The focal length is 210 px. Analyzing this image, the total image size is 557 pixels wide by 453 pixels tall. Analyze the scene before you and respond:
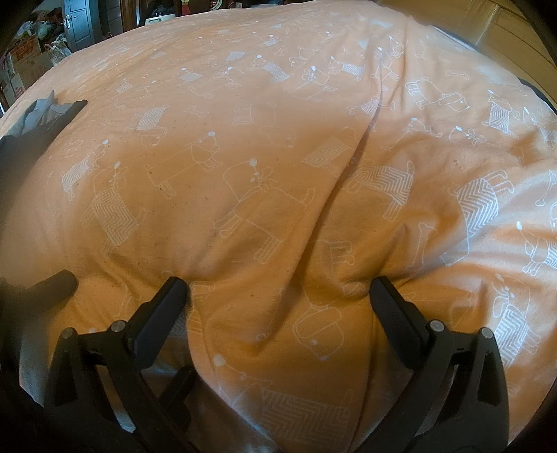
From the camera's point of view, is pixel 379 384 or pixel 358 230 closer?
pixel 379 384

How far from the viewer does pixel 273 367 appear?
8.7cm

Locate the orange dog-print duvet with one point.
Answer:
[265, 146]

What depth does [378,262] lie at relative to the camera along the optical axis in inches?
4.26

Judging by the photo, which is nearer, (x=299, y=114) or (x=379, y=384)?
(x=379, y=384)

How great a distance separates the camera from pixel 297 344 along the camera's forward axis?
0.307ft

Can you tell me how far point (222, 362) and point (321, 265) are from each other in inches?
2.86

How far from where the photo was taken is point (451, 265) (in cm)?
9.5

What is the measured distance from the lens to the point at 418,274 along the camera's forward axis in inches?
4.05

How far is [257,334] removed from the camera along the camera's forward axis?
0.312 ft

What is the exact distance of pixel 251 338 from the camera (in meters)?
0.094

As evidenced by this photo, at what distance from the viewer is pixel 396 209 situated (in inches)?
4.72

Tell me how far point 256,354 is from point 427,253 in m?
0.109

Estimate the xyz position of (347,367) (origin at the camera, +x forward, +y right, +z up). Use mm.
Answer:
(85, 36, -73)

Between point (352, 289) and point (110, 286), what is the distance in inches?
5.61

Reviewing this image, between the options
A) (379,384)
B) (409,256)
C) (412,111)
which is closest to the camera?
(379,384)

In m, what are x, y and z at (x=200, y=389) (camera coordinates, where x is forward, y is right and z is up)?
(0.079, -0.038, -0.084)

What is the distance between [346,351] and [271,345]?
0.127 ft
